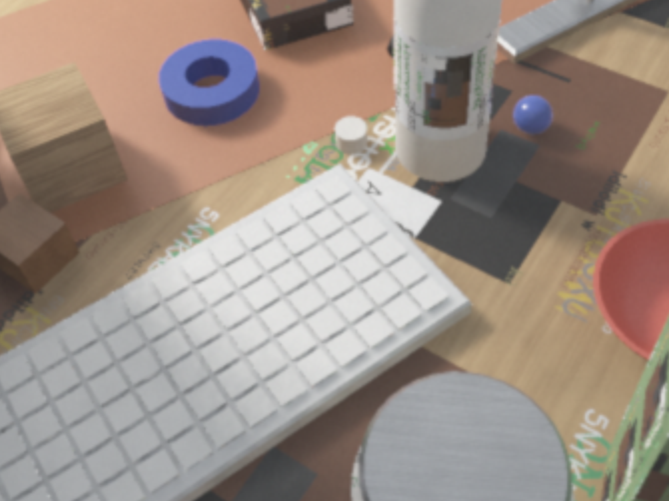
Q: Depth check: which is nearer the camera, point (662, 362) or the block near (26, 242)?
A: point (662, 362)
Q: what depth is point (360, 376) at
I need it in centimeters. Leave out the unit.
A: 47.5
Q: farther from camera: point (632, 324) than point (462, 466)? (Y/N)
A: Y
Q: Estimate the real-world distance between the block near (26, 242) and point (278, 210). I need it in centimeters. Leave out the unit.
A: 14.7
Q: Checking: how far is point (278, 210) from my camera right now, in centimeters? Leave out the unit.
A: 53.7
